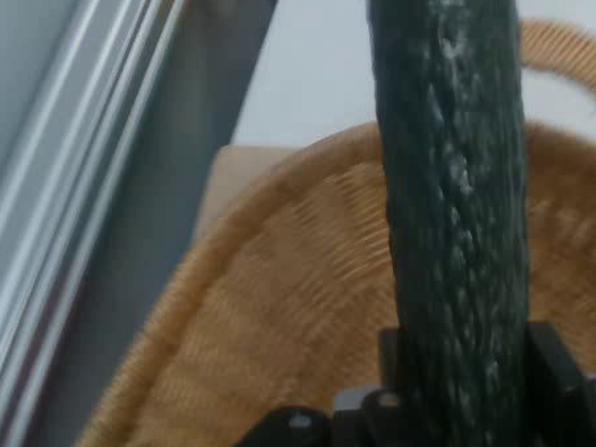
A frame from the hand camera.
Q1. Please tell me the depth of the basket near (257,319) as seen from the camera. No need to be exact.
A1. 40 centimetres or so.

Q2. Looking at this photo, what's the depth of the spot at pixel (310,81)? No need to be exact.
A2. The spot at pixel (310,81) sits about 50 centimetres away.

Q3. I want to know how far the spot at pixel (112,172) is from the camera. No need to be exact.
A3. Approximately 62 centimetres.

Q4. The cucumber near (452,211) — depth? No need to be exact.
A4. I'd estimate 15 centimetres.

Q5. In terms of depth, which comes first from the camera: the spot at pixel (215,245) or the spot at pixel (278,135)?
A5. That's the spot at pixel (215,245).

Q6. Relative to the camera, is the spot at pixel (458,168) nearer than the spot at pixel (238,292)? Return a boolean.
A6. true

